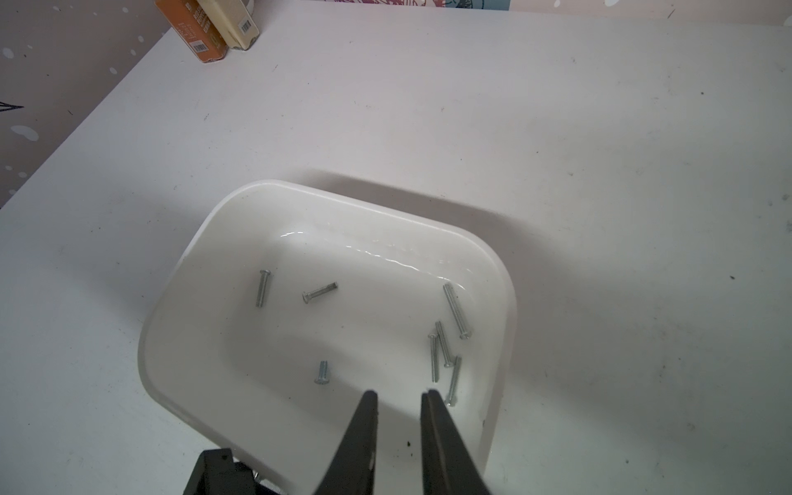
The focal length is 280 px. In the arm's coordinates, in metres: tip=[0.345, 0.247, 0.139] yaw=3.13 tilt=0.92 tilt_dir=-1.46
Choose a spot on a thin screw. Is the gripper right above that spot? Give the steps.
Thin screw: pixel (438, 324)
Spot straight below the gripper: (424, 395)
Error right in the image ≈ 0.014 m
Error up in the image ≈ 0.049 m
Image right, in the arm's axes = (cos(yaw), sin(yaw)) = (cos(3.13), sin(3.13)) = (-1.000, 0.012)
Image up, in the arm's axes = (-sin(yaw), cos(yaw)) = (-0.012, -1.000)
Move = error right * image right + error up * image up = 0.014 * (-1.000, 0.012) + 0.049 * (-0.012, -1.000) = (-0.015, -0.049) m
Target = tip + move = (0.345, 0.247) + (-0.015, -0.049) = (0.330, 0.198) m
Distance to move = sqrt((-0.015)^2 + (-0.049)^2) = 0.051 m
Lined up (within 0.02 m)? 0.051 >= 0.02, so no
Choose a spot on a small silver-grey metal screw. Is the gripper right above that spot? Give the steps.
Small silver-grey metal screw: pixel (326, 289)
Spot straight below the gripper: (424, 395)
Error right in the image ≈ -0.086 m
Error up in the image ≈ 0.080 m
Image right, in the arm's axes = (cos(yaw), sin(yaw)) = (cos(3.13), sin(3.13)) = (-1.000, 0.012)
Image up, in the arm's axes = (-sin(yaw), cos(yaw)) = (-0.012, -1.000)
Move = error right * image right + error up * image up = -0.086 * (-1.000, 0.012) + 0.080 * (-0.012, -1.000) = (0.085, -0.081) m
Target = tip + move = (0.345, 0.247) + (0.085, -0.081) = (0.430, 0.166) m
Distance to move = sqrt(0.085^2 + (-0.081)^2) = 0.117 m
Lined up (within 0.02 m)? 0.117 >= 0.02, so no
